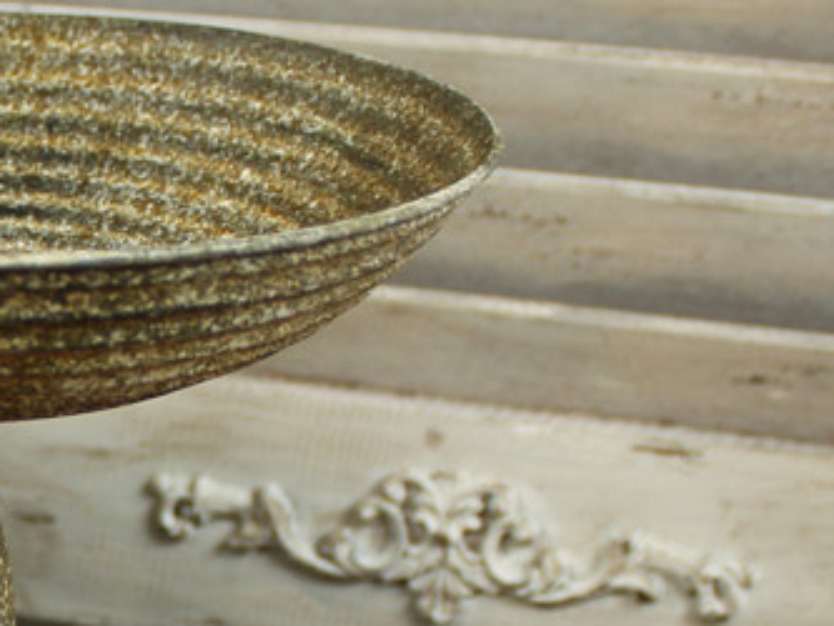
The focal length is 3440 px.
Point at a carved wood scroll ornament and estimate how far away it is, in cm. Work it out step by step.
Pixel: (444, 547)
Opposite edges: (149, 492), (745, 587)
Span in the image = sqrt((745 - 149)**2 + (587 - 492)**2) = 604 px
True span ~ 17.5 cm
Distance from the camera = focal length * true span / span in the image = 3440 * 17.5 / 604 = 99.7 cm
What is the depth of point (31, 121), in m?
0.787
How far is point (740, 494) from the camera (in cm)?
96.5
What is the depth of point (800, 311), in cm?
94.8
